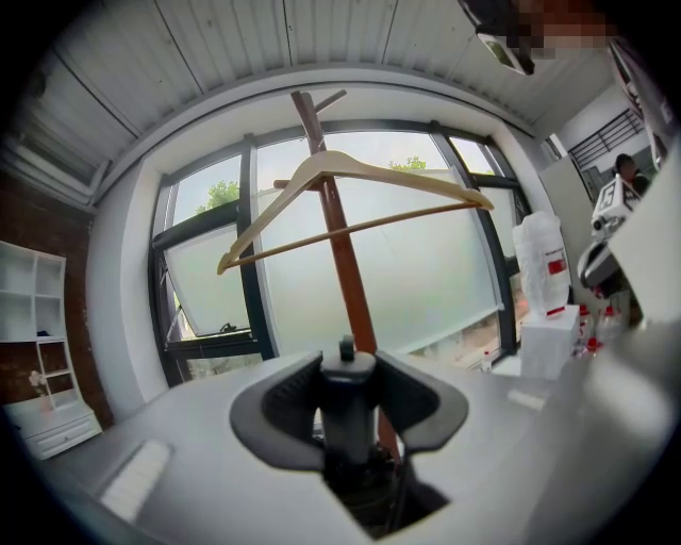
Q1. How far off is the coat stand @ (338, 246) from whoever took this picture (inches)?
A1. Somewhere near 8.9 in.

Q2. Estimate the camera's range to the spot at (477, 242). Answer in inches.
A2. Around 41.6 in.

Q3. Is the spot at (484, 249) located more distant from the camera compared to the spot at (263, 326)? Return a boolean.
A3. true

